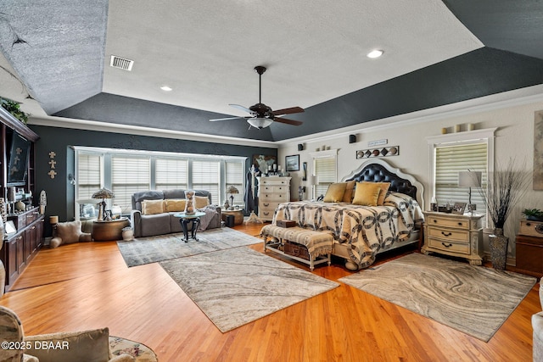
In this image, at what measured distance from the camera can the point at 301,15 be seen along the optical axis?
241 cm

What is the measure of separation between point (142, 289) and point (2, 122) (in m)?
3.03

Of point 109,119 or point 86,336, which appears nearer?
point 86,336

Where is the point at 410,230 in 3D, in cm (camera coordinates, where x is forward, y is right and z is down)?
(450, 246, 87)

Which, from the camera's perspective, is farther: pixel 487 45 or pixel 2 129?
pixel 2 129

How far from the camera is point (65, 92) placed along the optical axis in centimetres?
398

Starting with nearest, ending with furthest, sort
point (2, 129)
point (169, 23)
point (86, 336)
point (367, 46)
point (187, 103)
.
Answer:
1. point (86, 336)
2. point (169, 23)
3. point (367, 46)
4. point (2, 129)
5. point (187, 103)

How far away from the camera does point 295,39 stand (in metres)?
2.83

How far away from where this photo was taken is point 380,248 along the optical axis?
400cm

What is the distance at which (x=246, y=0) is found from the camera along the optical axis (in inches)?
85.9

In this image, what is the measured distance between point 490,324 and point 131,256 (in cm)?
481

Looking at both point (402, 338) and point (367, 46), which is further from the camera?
point (367, 46)

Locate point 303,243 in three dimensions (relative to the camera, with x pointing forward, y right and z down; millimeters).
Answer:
(3785, 474, 936)

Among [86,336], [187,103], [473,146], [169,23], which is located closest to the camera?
[86,336]

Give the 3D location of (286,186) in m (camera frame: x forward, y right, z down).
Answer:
(7.58, 0.44, 0.15)

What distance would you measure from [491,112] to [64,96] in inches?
272

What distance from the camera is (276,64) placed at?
3443 mm

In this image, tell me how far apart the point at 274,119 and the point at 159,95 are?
95.2 inches

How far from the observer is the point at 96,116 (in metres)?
5.20

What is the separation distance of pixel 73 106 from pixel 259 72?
3.83 m

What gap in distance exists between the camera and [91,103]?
4855 mm

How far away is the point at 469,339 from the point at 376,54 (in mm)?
3102

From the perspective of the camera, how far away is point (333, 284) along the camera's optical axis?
10.4 ft
